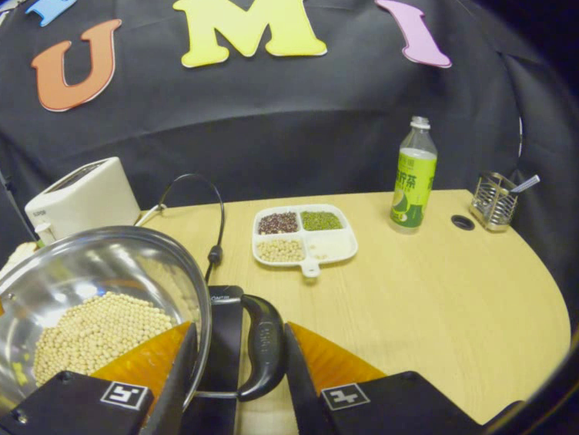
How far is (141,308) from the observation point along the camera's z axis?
18.7cm

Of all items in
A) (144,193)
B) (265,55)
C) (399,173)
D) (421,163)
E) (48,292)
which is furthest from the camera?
(144,193)

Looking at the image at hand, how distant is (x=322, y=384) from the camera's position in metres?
0.08

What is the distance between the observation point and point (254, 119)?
0.55 metres

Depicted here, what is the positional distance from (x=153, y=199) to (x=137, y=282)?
48.4cm

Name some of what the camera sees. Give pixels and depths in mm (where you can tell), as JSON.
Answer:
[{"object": "wire basket", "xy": [496, 200]}, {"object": "black induction cooktop", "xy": [225, 318], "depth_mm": 200}, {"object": "power cable", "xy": [215, 255]}, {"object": "green bottle", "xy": [411, 175], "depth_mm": 355}]

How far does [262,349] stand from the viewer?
0.368ft

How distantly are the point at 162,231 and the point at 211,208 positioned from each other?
0.399 ft

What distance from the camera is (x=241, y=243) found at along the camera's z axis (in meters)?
0.40

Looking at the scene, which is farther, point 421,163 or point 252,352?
point 421,163

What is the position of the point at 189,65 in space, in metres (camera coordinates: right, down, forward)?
(-0.214, -0.424, 0.456)

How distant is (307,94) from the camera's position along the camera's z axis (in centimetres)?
53.7

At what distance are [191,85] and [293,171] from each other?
0.36 metres

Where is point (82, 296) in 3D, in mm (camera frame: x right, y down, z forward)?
(-220, 97, 187)

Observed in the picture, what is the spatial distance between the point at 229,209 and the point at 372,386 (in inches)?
18.58

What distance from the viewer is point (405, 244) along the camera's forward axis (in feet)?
1.26

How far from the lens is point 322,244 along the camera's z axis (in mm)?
377

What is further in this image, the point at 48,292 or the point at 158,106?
the point at 158,106
